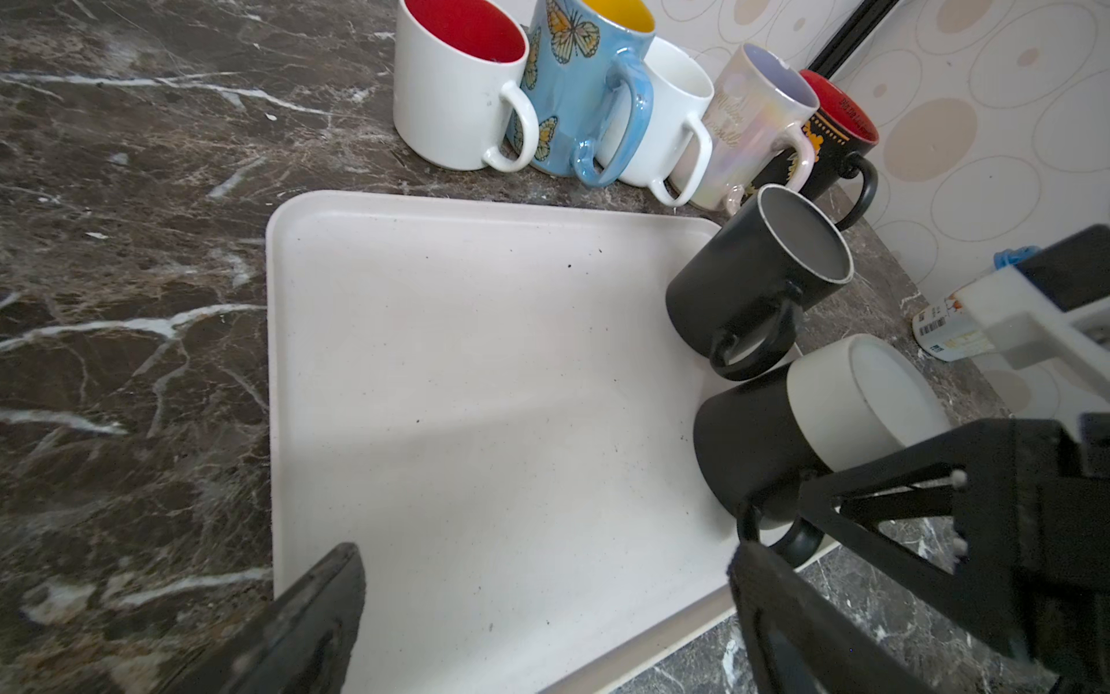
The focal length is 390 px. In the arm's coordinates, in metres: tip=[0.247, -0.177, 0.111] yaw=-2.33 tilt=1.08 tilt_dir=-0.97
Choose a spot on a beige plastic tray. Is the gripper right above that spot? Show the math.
Beige plastic tray: pixel (480, 391)
Going straight down, the gripper lands at: (461, 593)
Gap right in the image ≈ 0.000 m
Gap up in the image ≈ 0.093 m
Image right, in the arm's axes = (cos(yaw), sin(yaw)) = (cos(-2.33), sin(-2.33)) = (-0.688, -0.725)
Image up, in the arm's axes = (-sin(yaw), cos(yaw)) = (0.725, -0.688)
Move = gap right * image right + gap up * image up = 0.000 * (-0.688, -0.725) + 0.093 * (0.725, -0.688) = (0.067, -0.064) m
Goal = tip + move = (0.247, -0.177) + (0.067, -0.064) = (0.314, -0.241) m
Length of the move = sqrt(0.067^2 + (-0.064)^2) = 0.093 m
Lined up (within 0.02 m)? 0.093 >= 0.02, so no
